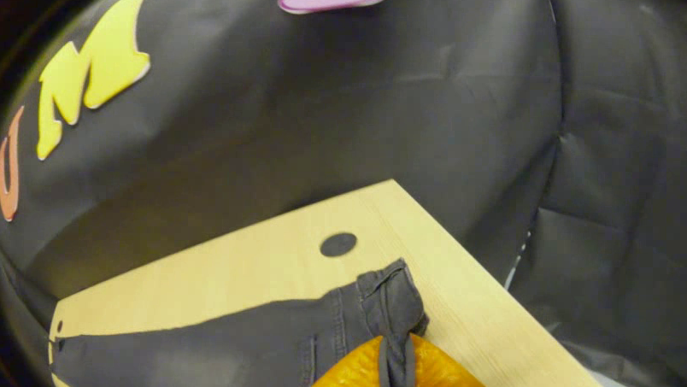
the spot at pixel column 443, row 219 depth (from camera) (centimeters): 54.3
depth reading for the spot at pixel column 532, row 125 (centimeters): 46.4
farther from camera (the spot at pixel column 237, row 223 vs the spot at pixel column 251, row 99): spot at pixel column 237, row 223
the spot at pixel column 537, row 73 vs the spot at pixel column 278, row 384 closest: spot at pixel column 278, row 384
